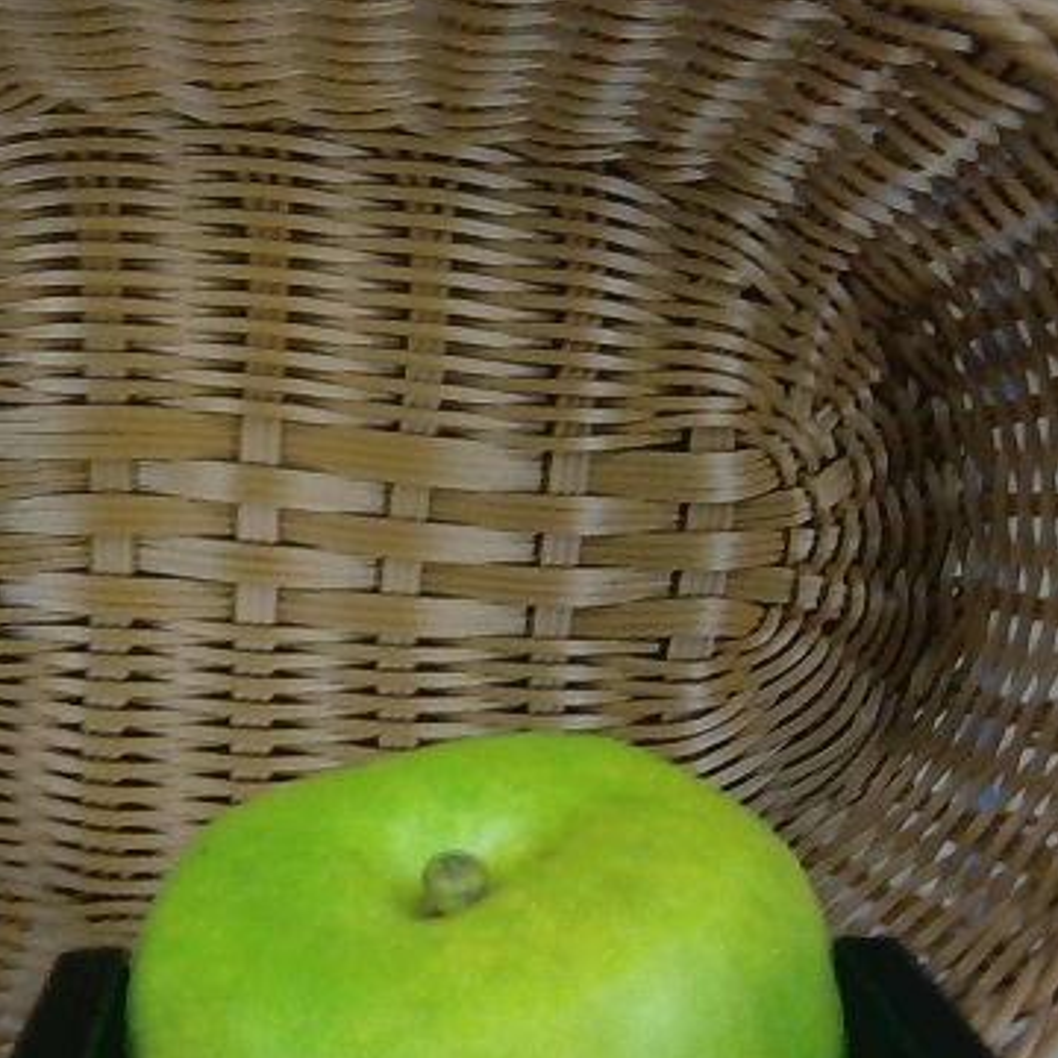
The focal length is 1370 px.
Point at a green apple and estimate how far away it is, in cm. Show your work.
Location: (515, 971)
Edges: (133, 971), (833, 971)
Size in the image = 833 - 133 = 700 px
True size ≈ 7.4 cm
Depth = focal length * true size / size in the image = 1370 * 7.4 / 700 = 14.5 cm
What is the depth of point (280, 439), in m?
0.29
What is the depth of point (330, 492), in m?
0.29
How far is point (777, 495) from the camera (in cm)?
30.8
